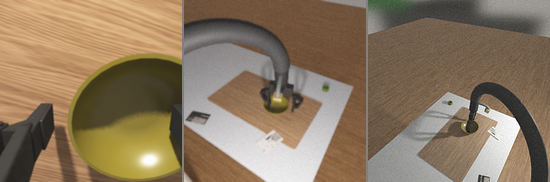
- Which sits closer to the camera, point <94, 140> or point <52, 147>, in this frame?
= point <94, 140>
- distance from point <181, 69> to the bowl at <137, 115>, in millimetres? Just the number.
= 56
- dist point <64, 46> to point <12, 29>, in millimetres? Just the number.
= 39
- Checking: how far is point <125, 113> from point <52, 147>, in millimetres? Just the number.
= 79
